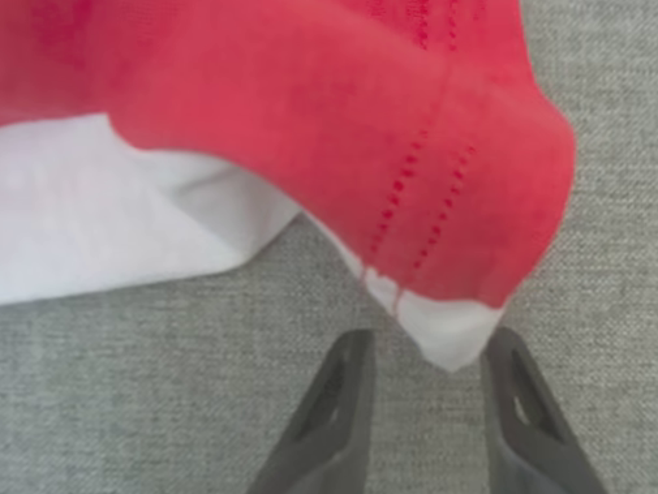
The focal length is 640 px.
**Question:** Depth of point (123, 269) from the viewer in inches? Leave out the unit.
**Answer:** 4.7

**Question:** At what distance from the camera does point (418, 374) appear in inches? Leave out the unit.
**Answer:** 4.4

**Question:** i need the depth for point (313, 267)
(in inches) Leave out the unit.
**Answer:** 4.7

